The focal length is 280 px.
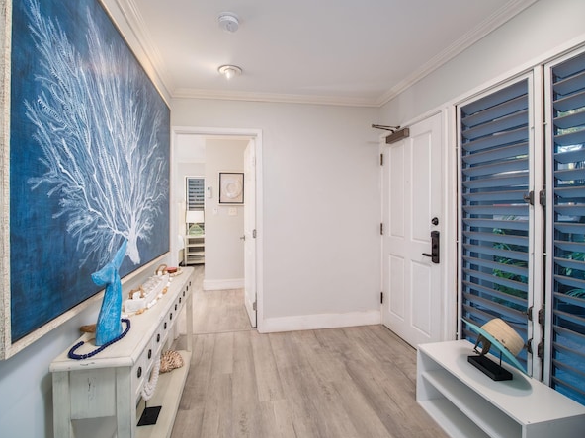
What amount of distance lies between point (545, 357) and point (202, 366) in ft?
7.40

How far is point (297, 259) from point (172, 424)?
1782mm

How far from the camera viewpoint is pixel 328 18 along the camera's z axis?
1780 mm

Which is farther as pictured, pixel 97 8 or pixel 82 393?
pixel 97 8

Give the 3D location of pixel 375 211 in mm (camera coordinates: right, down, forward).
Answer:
(918, -83, 3164)

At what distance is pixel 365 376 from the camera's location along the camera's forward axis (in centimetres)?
216

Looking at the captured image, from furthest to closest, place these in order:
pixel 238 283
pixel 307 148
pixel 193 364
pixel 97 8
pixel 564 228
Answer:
pixel 238 283 > pixel 307 148 > pixel 193 364 > pixel 564 228 > pixel 97 8

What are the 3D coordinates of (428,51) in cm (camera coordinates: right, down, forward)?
(105, -129, 220)

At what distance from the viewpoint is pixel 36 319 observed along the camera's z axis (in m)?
0.82

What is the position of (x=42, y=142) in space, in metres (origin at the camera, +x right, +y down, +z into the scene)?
(-0.77, -0.24, 0.85)

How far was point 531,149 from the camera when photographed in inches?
62.7

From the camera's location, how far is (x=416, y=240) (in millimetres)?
2582

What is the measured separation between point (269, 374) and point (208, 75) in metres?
2.58

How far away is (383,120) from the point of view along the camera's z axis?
10.2 ft

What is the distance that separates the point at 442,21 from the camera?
6.03 ft

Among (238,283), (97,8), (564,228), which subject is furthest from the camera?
(238,283)

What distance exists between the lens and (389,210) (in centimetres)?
299

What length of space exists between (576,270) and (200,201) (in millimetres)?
6735

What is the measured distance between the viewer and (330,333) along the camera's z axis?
2911 mm

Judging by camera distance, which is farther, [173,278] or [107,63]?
[173,278]

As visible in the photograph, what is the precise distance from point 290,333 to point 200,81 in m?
2.63

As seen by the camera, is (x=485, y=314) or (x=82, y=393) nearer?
(x=82, y=393)

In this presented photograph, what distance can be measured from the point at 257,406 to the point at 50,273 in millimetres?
1495
